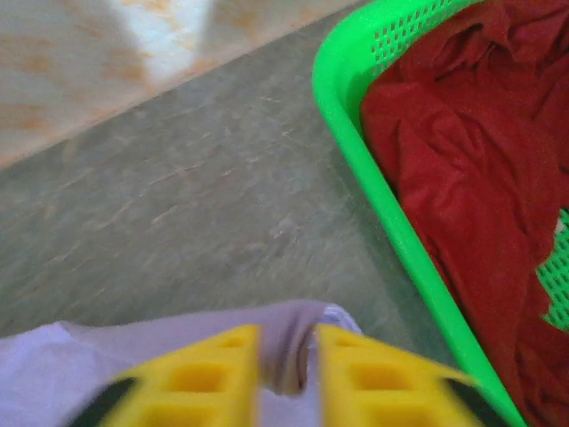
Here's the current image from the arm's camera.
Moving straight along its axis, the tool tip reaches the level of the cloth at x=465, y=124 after 208 mm.
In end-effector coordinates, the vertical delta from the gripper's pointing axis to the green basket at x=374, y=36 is 77 mm up.
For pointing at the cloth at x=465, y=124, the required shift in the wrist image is up.
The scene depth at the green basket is 279 mm.
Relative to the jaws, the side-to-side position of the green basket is 70 mm right.
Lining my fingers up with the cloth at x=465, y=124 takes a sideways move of 140 mm right.
